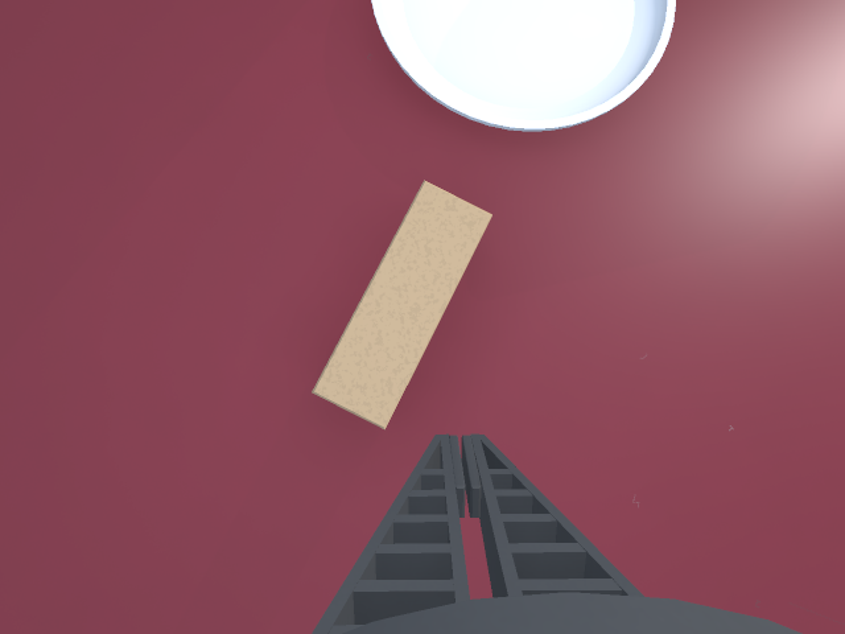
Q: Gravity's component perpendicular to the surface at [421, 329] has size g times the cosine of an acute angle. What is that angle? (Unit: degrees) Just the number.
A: 0
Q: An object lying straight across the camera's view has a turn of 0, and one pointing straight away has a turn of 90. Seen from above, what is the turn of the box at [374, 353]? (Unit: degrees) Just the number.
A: 63
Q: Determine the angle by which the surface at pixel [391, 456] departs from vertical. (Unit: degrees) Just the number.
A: 90
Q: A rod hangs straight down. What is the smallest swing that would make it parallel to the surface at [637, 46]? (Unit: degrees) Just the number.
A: 67
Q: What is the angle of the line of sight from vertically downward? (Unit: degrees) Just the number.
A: 8
